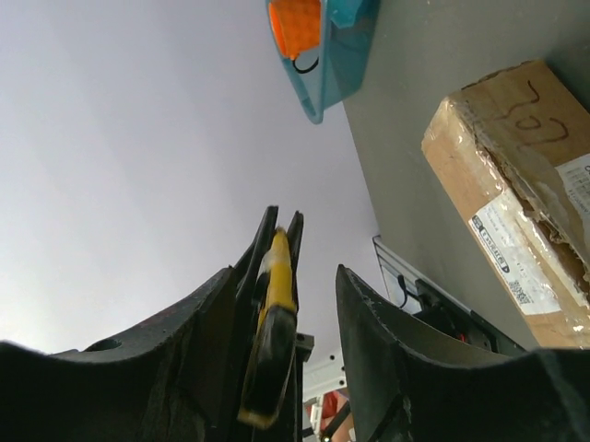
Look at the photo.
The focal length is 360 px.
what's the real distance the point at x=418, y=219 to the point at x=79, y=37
67.0 cm

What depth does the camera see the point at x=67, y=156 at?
68.7 cm

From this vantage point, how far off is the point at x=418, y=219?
55.3 cm

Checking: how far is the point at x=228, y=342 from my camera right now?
12.6 cm

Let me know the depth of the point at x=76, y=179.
69.9 cm

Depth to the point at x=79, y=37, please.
64.1 cm

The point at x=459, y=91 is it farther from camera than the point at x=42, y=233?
no

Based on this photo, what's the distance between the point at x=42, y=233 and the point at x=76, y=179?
13.2 cm

